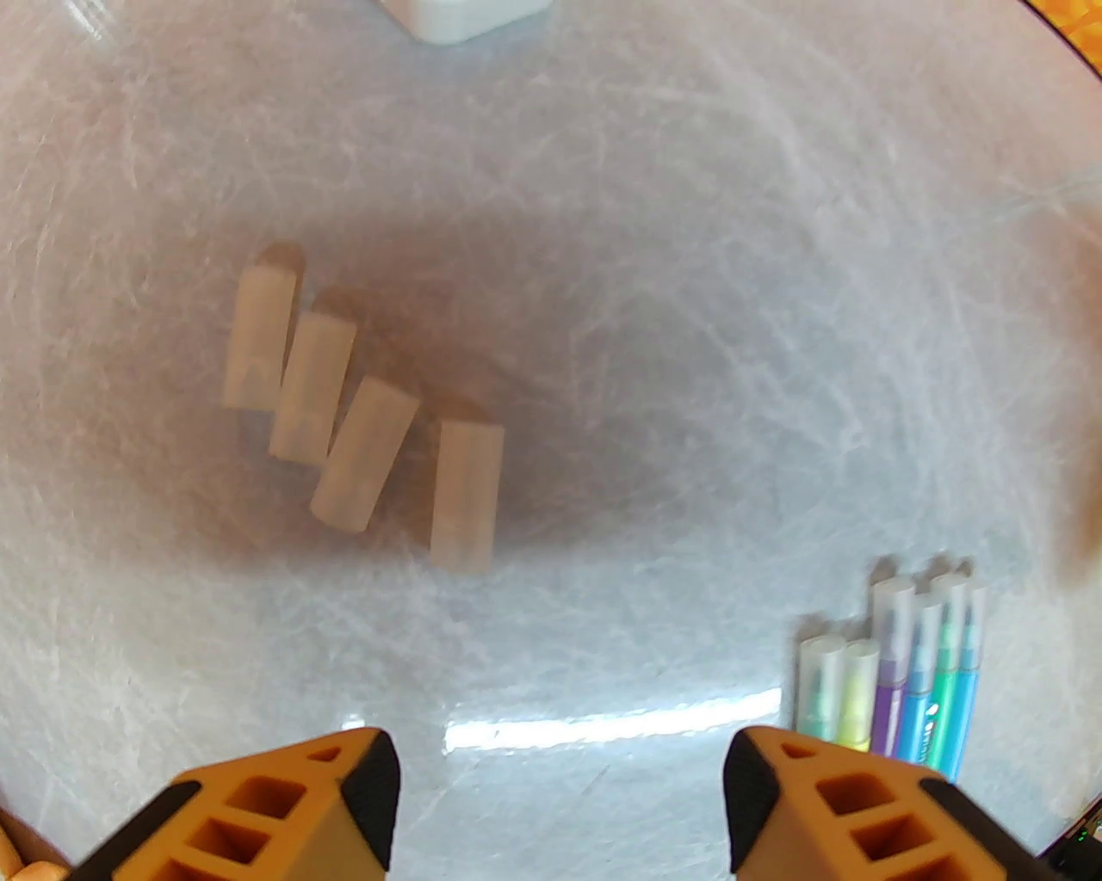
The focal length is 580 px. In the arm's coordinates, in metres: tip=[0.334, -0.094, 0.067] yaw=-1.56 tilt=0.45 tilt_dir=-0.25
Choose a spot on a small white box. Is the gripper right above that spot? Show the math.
Small white box: at (442, 22)
Spot straight below the gripper: (488, 625)
Gap right in the image ≈ -0.019 m
Gap up in the image ≈ 0.171 m
Image right, in the arm's axes = (cos(yaw), sin(yaw)) = (cos(-1.56), sin(-1.56)) = (0.011, -1.000)
Image up, in the arm's axes = (-sin(yaw), cos(yaw)) = (1.000, 0.011)
Move = gap right * image right + gap up * image up = -0.019 * (0.011, -1.000) + 0.171 * (1.000, 0.011) = (0.171, 0.021) m
Target = tip + move = (0.334, -0.094) + (0.171, 0.021) = (0.505, -0.073) m
Distance to move = sqrt(0.171^2 + 0.021^2) = 0.172 m
Lined up (within 0.02 m)? 0.172 >= 0.02, so no
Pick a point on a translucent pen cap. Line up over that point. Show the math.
Translucent pen cap: at (927, 604)
Spot straight below the gripper: (488, 625)
Gap right in the image ≈ 0.149 m
Gap up in the image ≈ -0.006 m, after correcting for the viewing angle (in raw pixels, the point is above the landing spot)
Image right, in the arm's axes = (cos(yaw), sin(yaw)) = (cos(-1.56), sin(-1.56)) = (0.011, -1.000)
Image up, in the arm's axes = (-sin(yaw), cos(yaw)) = (1.000, 0.011)
Move = gap right * image right + gap up * image up = 0.149 * (0.011, -1.000) + (-0.006) * (1.000, 0.011) = (-0.004, -0.149) m
Target = tip + move = (0.334, -0.094) + (-0.004, -0.149) = (0.330, -0.243) m
Distance to move = sqrt((-0.004)^2 + (-0.149)^2) = 0.149 m
Lined up to begin with (within 0.02 m)? 0.149 >= 0.02, so no
